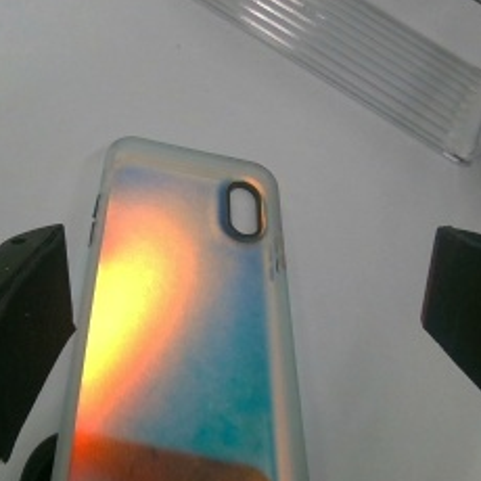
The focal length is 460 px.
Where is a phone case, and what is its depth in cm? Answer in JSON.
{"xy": [185, 339], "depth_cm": 16.5}
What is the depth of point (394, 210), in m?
0.22
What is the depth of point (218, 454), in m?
0.15
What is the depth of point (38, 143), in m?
0.19
